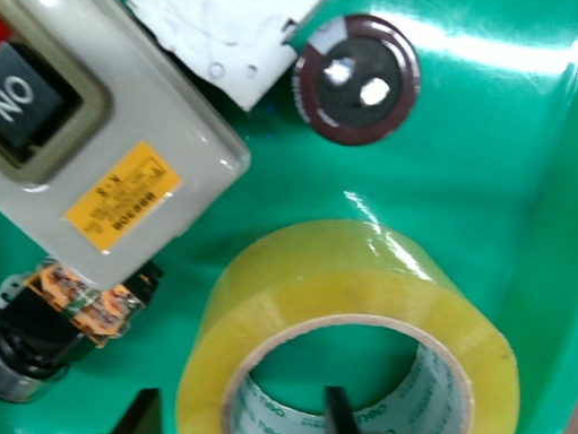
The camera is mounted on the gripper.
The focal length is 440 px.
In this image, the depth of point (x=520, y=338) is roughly 17.3 cm.
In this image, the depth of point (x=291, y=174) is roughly 16.2 cm.
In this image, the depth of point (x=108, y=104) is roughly 10.5 cm.
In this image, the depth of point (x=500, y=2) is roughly 14.8 cm.
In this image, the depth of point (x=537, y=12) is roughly 15.0 cm.
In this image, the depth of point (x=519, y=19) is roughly 15.0 cm.
